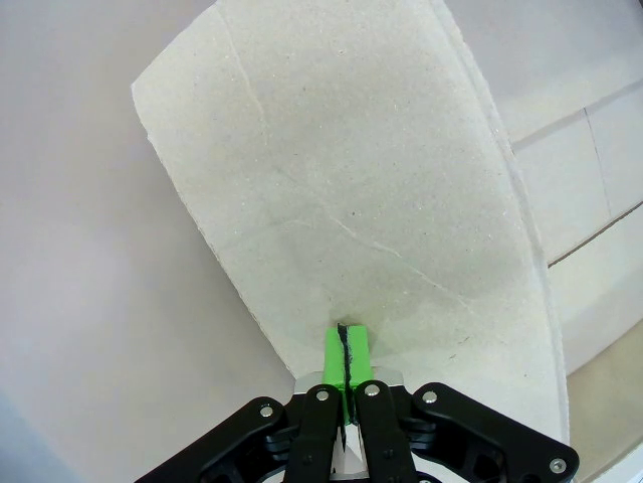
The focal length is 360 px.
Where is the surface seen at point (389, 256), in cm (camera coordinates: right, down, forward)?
(2.5, 0.3, 13.0)

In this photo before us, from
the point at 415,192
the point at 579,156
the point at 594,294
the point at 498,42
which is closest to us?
the point at 415,192

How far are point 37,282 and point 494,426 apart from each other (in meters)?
0.303

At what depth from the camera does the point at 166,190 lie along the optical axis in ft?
0.677

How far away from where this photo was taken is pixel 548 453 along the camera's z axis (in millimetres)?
64

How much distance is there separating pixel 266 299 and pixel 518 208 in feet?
0.357

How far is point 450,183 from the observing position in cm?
11.3

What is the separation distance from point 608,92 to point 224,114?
262 millimetres

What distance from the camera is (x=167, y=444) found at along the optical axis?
0.272 meters

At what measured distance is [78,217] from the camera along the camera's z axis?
20.9 centimetres

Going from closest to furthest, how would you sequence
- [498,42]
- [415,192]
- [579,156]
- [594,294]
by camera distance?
[415,192] < [498,42] < [579,156] < [594,294]

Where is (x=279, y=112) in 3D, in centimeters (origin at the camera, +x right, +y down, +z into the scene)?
(-1.4, -4.6, 12.0)

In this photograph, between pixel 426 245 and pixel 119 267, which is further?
pixel 119 267

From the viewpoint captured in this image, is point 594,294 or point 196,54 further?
point 594,294

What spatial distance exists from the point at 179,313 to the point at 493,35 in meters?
0.272

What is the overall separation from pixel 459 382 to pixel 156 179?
0.199 m

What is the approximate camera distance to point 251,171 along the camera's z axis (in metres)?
0.134

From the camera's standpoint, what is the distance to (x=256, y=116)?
12.3 cm

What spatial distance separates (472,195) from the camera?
4.41 inches

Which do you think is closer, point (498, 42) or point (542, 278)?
point (542, 278)

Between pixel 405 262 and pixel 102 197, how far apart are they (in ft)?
0.628

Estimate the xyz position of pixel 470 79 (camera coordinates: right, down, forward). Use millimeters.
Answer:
(47, -52, 99)

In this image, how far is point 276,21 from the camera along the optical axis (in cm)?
10.5
